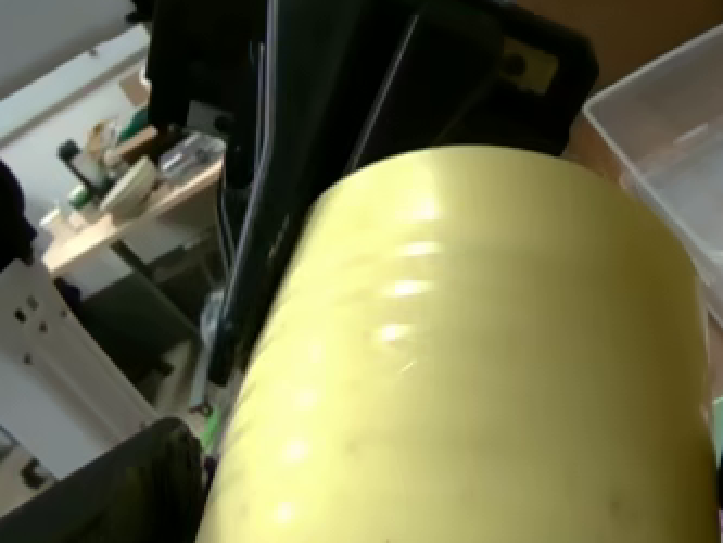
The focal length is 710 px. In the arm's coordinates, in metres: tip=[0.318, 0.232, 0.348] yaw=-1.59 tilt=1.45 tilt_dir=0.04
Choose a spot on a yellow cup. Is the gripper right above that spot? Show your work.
Yellow cup: pixel (467, 446)
Spot straight below the gripper: (456, 454)
Gap right in the picture ≈ 0.009 m
Gap up in the picture ≈ -0.013 m
Picture right, in the arm's axes = (cos(yaw), sin(yaw)) = (cos(-1.59), sin(-1.59)) = (-0.019, -1.000)
Picture up, in the arm's axes = (-sin(yaw), cos(yaw)) = (1.000, -0.019)
Move = gap right * picture right + gap up * picture up = 0.009 * (-0.019, -1.000) + (-0.013) * (1.000, -0.019) = (-0.013, -0.009) m
Goal = tip + move = (0.318, 0.232) + (-0.013, -0.009) = (0.305, 0.223) m
Length of the move = sqrt((-0.013)^2 + (-0.009)^2) = 0.016 m
Lined up (within 0.02 m)? 0.016 < 0.02, so yes
